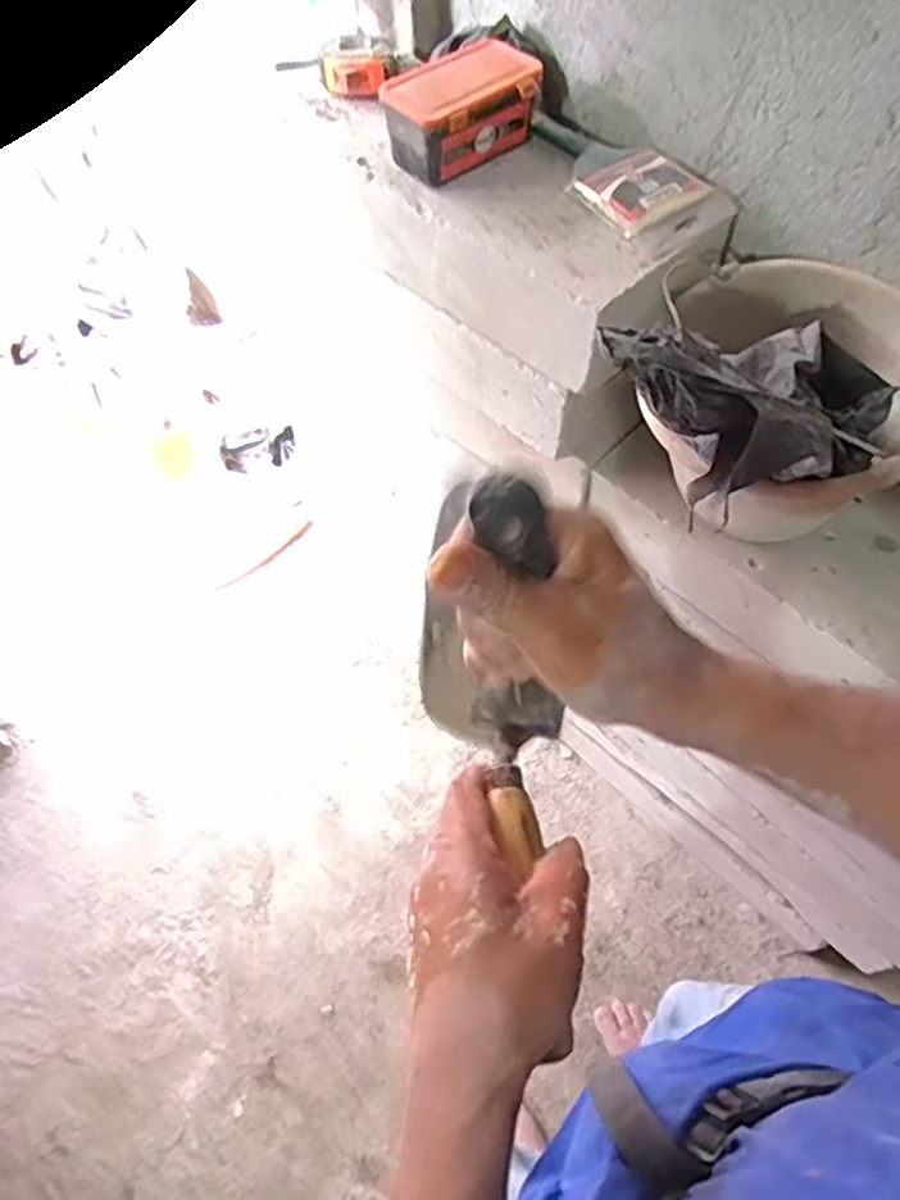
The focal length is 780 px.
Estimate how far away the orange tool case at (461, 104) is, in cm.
72.4
